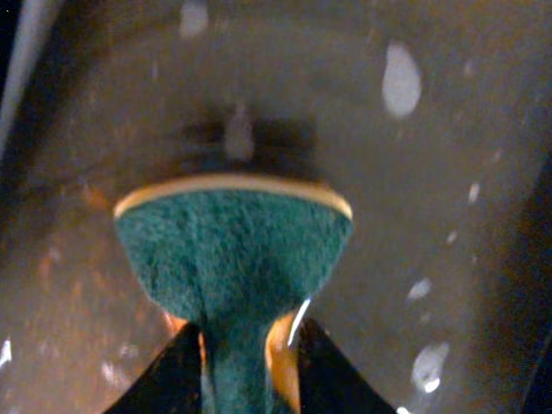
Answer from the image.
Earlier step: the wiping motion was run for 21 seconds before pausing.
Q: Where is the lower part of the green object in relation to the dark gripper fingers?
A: Between the fingers
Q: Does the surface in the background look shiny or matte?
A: Shiny
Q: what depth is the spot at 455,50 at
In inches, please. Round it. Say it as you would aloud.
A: Four inches
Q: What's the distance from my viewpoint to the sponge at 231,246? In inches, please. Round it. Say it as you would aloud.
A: Three inches
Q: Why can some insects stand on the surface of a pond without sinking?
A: Surface tension in the water supports their light weight.
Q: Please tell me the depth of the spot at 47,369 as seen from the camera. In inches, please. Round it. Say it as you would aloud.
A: Five inches
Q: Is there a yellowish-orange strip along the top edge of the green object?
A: Yes, a yellowish-orange strip runs along its top edge.
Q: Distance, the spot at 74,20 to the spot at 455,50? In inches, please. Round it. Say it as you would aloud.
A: Four inches
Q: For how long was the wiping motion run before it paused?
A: 21 seconds
